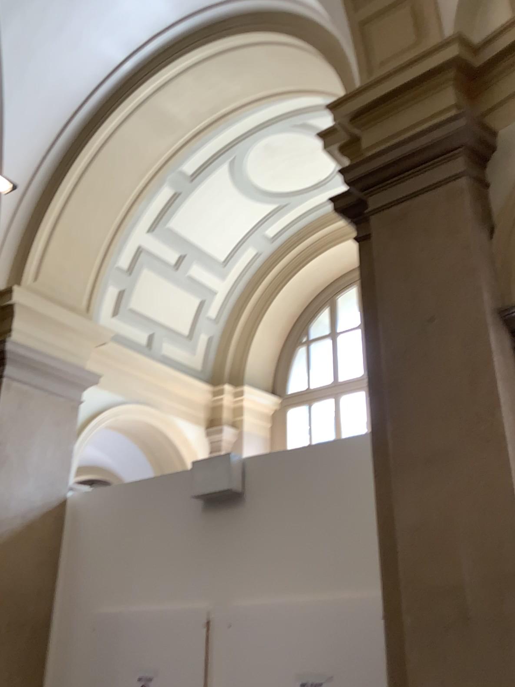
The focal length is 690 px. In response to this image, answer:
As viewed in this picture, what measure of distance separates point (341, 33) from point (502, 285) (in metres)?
2.08

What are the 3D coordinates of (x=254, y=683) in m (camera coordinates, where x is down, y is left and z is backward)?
(2.17, 0.02, -4.45)

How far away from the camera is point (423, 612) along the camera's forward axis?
2872 millimetres

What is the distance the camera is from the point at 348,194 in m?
3.99

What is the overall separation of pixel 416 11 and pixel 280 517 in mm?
3332

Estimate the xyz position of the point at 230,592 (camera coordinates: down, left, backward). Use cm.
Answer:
(171, 18, -479)

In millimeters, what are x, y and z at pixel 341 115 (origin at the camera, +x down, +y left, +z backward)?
(-1386, -514, -4193)

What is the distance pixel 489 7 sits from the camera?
3.97m

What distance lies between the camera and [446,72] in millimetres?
3799

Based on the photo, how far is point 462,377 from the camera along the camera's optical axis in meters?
3.14

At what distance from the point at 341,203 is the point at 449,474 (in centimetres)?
177

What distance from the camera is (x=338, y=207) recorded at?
4.11 m

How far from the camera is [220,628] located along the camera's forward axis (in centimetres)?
471

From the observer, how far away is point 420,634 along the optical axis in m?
2.85

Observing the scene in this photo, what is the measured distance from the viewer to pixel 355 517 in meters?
4.45

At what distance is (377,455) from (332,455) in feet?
4.84

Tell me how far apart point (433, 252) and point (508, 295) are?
41cm

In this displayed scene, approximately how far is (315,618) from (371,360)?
1.81m
